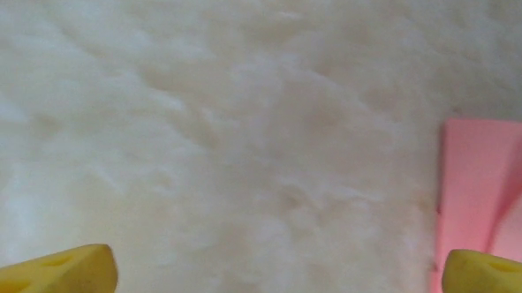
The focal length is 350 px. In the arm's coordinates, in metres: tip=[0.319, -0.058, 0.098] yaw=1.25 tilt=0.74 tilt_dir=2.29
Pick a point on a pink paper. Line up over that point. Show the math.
Pink paper: pixel (503, 184)
Where the gripper would land: (205, 234)
Gap right in the image ≈ 0.189 m
Gap up in the image ≈ 0.028 m
Image right, in the arm's axes = (cos(yaw), sin(yaw)) = (cos(1.25), sin(1.25)) = (0.315, 0.949)
Image up, in the arm's axes = (-sin(yaw), cos(yaw)) = (-0.949, 0.315)
Move = gap right * image right + gap up * image up = 0.189 * (0.315, 0.949) + 0.028 * (-0.949, 0.315) = (0.033, 0.188) m
New position = tip + move = (0.319, -0.058) + (0.033, 0.188) = (0.352, 0.130) m
Length of the move = sqrt(0.033^2 + 0.188^2) = 0.191 m
Lined up to begin with (within 0.02 m)? 0.191 >= 0.02, so no
